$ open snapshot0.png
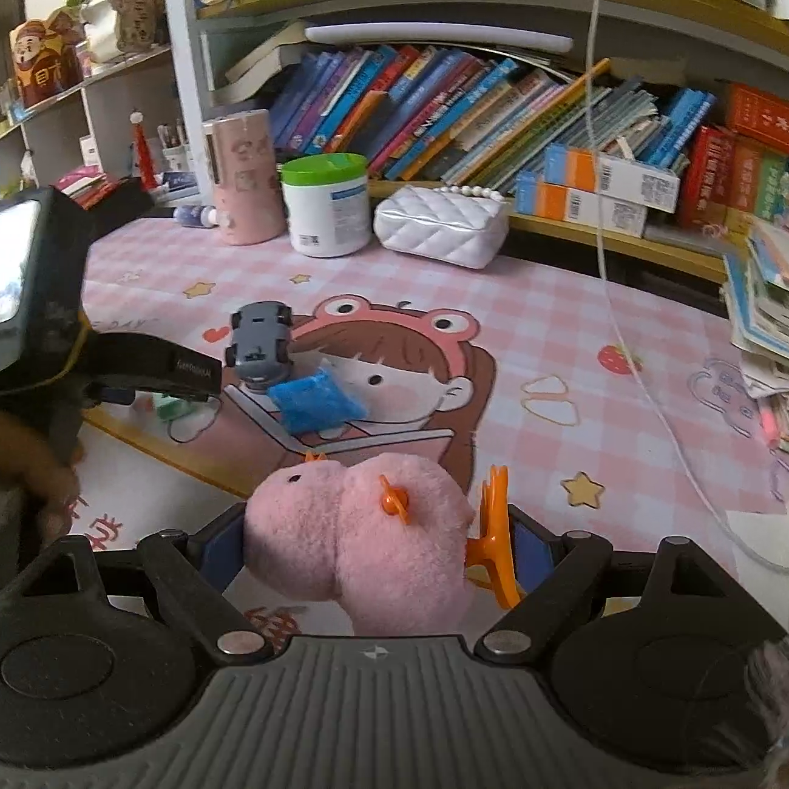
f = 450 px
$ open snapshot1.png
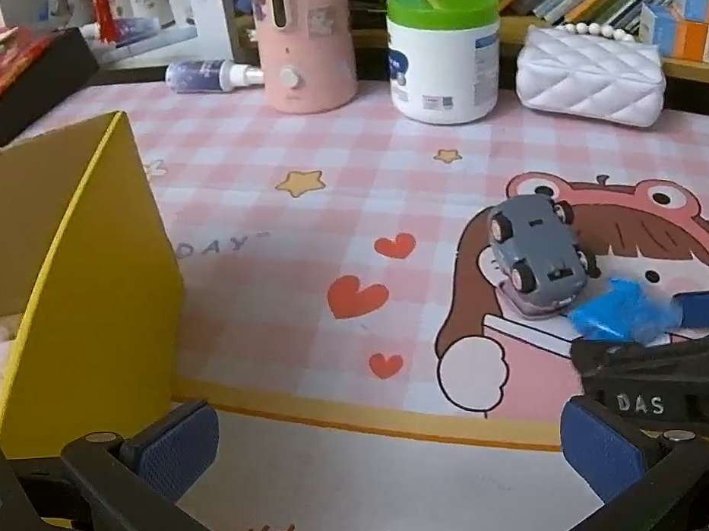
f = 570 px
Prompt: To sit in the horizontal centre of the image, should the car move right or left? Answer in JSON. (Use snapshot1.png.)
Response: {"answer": "left"}

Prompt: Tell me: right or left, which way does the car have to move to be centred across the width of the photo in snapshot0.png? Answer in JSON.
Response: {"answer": "right"}

